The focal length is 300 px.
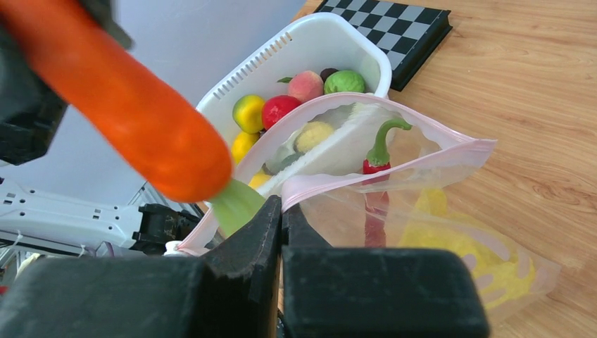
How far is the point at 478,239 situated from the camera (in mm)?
368

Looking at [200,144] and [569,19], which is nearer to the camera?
[200,144]

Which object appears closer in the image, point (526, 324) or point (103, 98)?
point (103, 98)

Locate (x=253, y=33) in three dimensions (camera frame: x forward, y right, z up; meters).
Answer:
(0.828, -0.117, 0.368)

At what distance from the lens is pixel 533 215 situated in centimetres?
37.0

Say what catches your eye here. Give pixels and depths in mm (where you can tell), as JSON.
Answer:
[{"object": "checkerboard", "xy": [394, 29], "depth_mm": 572}, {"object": "red chili", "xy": [372, 168]}, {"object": "pink zipper strip", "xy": [331, 178]}, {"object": "white slotted basket", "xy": [331, 39], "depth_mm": 544}, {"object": "tomato", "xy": [280, 108]}, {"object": "zip-top bag", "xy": [429, 218]}]

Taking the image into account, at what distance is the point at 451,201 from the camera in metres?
0.425

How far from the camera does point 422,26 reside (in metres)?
0.541

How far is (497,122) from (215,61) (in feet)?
2.160

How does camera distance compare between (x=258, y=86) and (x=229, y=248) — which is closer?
(x=229, y=248)

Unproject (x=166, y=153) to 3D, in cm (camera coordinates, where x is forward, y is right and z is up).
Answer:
(13.0, -5.6, 0.6)

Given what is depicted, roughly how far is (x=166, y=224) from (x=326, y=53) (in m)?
0.434

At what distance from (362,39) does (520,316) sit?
410mm

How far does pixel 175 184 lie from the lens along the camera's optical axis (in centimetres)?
13.8

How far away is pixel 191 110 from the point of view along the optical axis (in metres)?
0.140

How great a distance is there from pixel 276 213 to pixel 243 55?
0.801m

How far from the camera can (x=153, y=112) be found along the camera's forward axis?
12.6cm

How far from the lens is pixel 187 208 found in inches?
27.55
